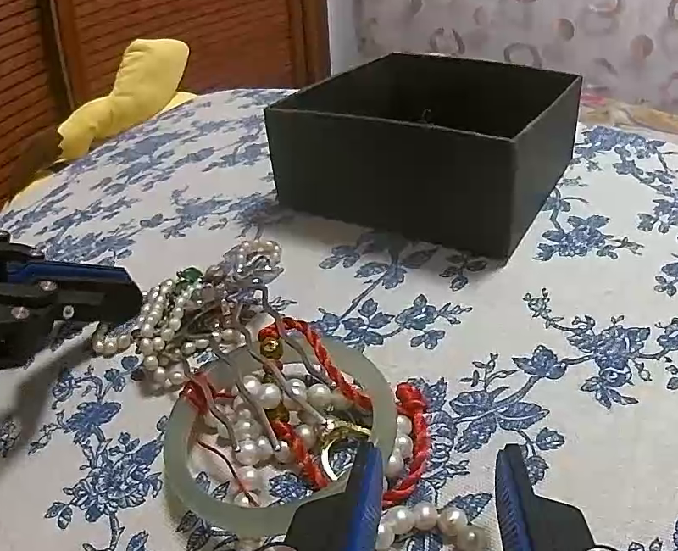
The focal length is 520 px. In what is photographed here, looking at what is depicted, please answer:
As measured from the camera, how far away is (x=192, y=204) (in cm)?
30.6

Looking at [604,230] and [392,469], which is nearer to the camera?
[392,469]

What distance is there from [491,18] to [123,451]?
2197mm

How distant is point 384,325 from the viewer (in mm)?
198

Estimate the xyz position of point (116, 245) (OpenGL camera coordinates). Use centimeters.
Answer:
(-12.9, 1.9, -28.2)

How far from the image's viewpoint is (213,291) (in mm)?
203

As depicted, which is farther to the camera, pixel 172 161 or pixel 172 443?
pixel 172 161

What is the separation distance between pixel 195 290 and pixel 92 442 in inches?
2.79

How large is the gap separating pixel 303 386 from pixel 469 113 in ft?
0.748

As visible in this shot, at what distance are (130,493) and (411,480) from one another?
9.0 centimetres

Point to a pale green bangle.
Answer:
(258, 520)

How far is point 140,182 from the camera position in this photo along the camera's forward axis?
1.152 ft

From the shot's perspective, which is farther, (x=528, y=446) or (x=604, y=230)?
(x=604, y=230)

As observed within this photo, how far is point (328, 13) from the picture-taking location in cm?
218.9

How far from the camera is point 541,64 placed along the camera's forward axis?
1.918m

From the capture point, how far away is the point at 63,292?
0.191m

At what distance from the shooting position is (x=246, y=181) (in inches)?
12.67

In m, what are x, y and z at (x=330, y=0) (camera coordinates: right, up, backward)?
(-0.087, 1.254, -2.158)
